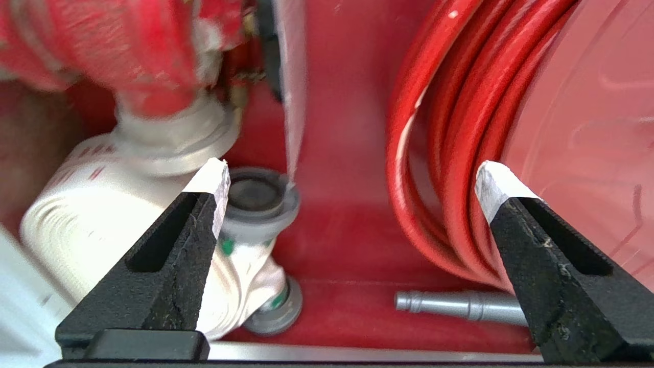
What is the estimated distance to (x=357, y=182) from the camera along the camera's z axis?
17.27 inches

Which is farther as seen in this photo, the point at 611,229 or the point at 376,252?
the point at 376,252

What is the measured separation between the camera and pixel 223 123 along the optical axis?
294 mm

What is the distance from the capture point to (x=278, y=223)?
352 mm

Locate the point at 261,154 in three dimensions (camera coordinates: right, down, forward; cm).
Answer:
(-8.3, -3.7, 40.5)

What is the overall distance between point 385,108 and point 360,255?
0.264 metres

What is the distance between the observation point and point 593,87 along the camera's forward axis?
0.650 feet

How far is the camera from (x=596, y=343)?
66 mm

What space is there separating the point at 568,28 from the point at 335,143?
0.255 m

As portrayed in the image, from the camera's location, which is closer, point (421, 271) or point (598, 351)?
point (598, 351)

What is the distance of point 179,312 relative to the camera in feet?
0.263

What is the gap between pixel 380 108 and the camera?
0.366 meters

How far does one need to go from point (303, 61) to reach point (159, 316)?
266 millimetres

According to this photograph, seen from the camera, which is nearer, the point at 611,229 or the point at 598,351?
the point at 598,351

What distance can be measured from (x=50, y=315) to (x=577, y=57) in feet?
1.696

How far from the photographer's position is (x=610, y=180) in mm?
239

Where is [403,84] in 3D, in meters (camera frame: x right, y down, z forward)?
(0.058, -0.077, 0.254)
